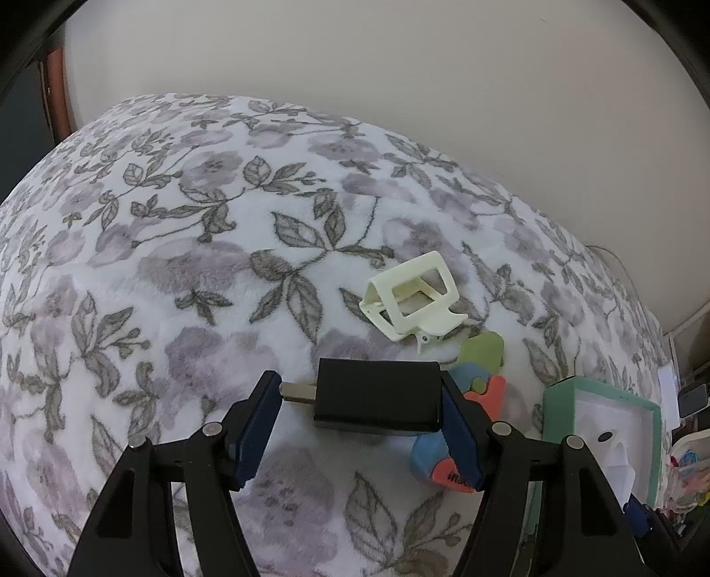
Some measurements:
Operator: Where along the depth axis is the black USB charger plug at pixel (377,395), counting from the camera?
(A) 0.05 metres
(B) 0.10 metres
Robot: B
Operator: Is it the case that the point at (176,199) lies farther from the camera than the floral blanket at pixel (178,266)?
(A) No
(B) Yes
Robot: B
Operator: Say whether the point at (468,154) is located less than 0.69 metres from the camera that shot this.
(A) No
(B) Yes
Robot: B
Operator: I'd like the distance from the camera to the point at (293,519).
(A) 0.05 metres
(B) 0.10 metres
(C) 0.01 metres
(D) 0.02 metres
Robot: B
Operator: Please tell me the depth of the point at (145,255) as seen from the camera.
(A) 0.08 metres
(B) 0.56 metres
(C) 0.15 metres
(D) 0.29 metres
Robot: C
